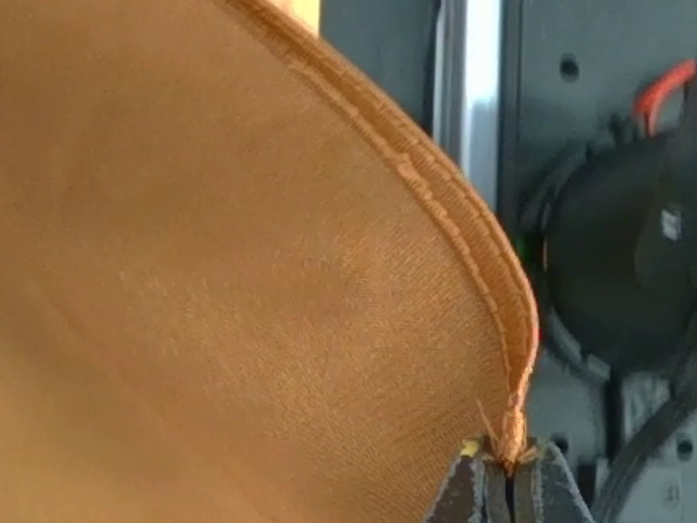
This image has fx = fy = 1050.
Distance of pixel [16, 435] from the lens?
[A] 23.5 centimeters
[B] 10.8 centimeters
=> A
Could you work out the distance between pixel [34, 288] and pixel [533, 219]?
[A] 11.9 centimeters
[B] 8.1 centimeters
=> A
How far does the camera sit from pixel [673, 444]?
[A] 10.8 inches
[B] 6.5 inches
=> A
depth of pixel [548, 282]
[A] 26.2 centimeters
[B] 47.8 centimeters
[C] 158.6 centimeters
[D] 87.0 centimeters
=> A
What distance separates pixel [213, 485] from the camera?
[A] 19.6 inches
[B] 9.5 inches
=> B
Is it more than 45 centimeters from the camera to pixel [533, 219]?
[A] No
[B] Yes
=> A
